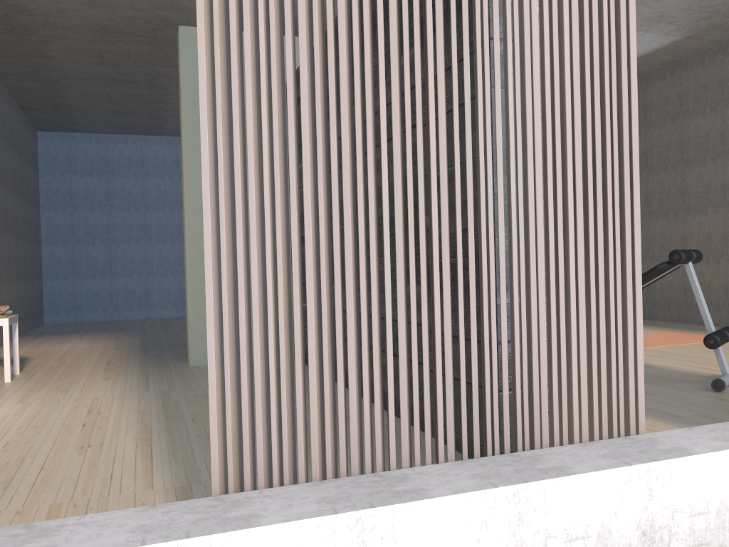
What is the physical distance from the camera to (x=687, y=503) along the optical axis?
142cm

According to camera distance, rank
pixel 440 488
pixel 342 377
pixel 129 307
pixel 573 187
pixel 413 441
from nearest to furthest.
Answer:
1. pixel 440 488
2. pixel 342 377
3. pixel 573 187
4. pixel 413 441
5. pixel 129 307

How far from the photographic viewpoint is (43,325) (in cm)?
887

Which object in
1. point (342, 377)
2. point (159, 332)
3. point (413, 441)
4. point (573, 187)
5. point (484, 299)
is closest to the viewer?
point (342, 377)

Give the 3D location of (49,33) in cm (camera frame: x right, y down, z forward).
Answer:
(-268, -205, 538)

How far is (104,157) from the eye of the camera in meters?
9.35

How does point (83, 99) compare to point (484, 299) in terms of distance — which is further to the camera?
point (83, 99)

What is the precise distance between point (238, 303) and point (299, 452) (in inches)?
13.4

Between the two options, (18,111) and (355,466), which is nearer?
(355,466)

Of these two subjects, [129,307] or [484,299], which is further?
[129,307]

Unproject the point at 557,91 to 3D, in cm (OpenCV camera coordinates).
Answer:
(47, -45, 155)

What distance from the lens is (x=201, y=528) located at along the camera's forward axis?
43.4 inches

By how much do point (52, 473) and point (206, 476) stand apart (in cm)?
58

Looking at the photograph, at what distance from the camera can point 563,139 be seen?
1.58m

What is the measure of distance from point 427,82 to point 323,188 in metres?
0.36

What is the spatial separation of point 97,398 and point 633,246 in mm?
3043

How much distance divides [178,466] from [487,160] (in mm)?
1586

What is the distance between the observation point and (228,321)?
4.22ft

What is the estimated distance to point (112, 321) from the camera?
9.16 m

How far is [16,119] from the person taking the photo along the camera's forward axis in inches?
295

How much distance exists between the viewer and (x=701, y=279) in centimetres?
645

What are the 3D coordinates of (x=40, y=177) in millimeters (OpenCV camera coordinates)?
(-4659, -1376, 9070)

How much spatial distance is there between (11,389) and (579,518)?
3716 millimetres
